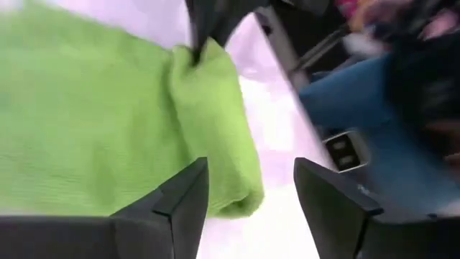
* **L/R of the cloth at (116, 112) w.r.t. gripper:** Left
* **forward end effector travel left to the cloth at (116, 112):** 6.3 cm
